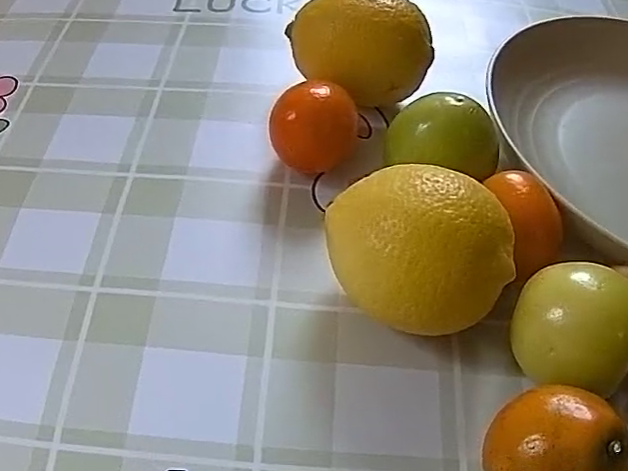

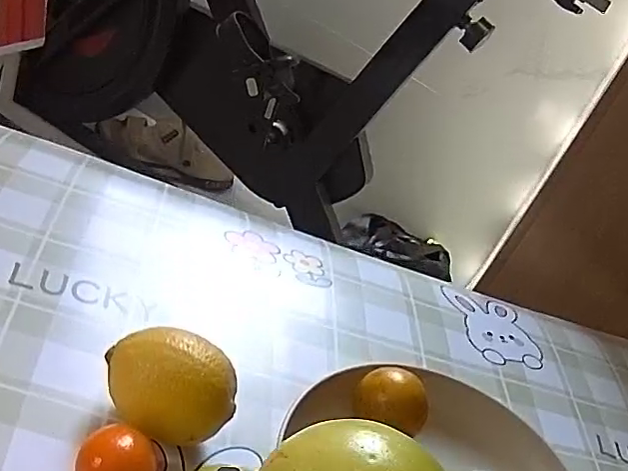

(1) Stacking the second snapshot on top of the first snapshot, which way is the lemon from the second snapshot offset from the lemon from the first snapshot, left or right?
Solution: left
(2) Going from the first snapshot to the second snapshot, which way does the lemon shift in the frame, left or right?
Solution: left
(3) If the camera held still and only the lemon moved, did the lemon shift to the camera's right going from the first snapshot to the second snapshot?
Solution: no
